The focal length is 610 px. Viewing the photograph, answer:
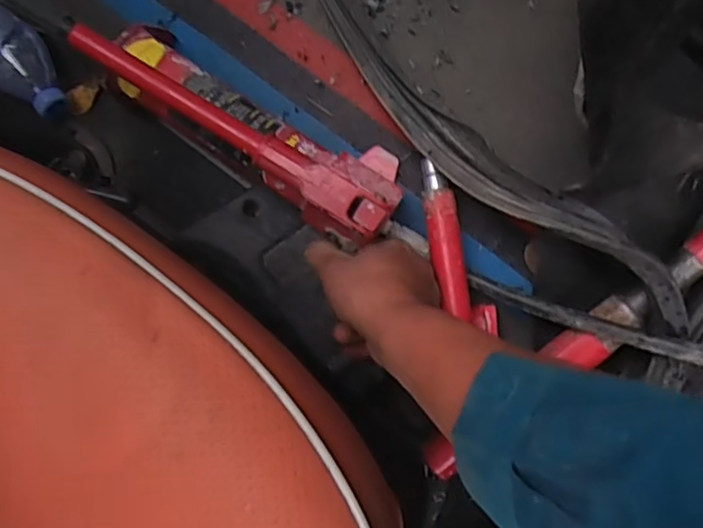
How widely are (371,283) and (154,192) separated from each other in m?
0.289

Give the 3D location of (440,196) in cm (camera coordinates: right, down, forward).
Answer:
(7.9, -6.0, 54.3)

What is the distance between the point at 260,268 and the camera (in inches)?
22.63

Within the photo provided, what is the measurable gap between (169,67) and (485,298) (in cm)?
35.2

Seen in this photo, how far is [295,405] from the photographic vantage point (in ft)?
0.847

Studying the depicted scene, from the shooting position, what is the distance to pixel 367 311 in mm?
439

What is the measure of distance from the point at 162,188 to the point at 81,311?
398 millimetres

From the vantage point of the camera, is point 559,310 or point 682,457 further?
point 559,310

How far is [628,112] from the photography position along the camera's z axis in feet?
1.466

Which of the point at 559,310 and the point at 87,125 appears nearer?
the point at 559,310

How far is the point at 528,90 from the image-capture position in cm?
58.8

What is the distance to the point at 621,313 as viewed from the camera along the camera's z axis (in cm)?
49.9

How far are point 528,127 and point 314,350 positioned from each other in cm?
29.6

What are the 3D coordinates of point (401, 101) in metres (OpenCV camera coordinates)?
(0.045, -0.144, 0.544)

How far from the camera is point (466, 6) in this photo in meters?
0.600

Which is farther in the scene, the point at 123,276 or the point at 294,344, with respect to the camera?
the point at 294,344

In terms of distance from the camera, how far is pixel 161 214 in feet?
2.058

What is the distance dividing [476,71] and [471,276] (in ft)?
0.669

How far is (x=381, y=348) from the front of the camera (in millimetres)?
429

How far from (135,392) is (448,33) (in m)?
0.488

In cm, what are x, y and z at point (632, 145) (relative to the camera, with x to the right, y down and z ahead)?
(21.4, -9.0, 46.5)

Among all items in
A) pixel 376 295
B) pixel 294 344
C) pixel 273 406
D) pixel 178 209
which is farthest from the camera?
pixel 178 209

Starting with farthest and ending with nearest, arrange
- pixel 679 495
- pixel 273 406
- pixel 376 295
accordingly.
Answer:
pixel 376 295, pixel 273 406, pixel 679 495
